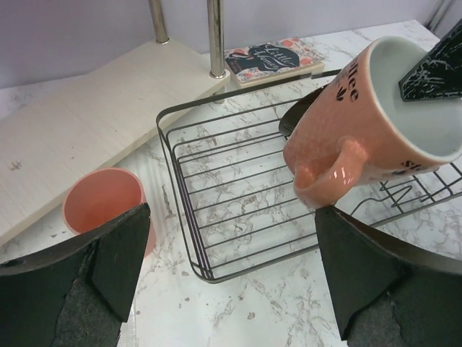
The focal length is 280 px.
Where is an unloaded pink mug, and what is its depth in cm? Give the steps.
Position in the image: (358, 136)
Opposite edges: (350, 62), (389, 179)
Size in pixels = sqrt((389 - 350)^2 + (179 - 62)^2) = 123 px
Physical size ≈ 6.2 cm
Depth = focal length * physical size / size in pixels = 280 * 6.2 / 123 = 14.1 cm
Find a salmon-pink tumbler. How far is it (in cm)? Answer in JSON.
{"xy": [105, 193], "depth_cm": 35.4}
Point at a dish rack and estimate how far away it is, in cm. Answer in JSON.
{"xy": [244, 222], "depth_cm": 43.5}
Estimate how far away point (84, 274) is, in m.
0.085
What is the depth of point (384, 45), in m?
0.141
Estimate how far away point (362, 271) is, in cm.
9.3
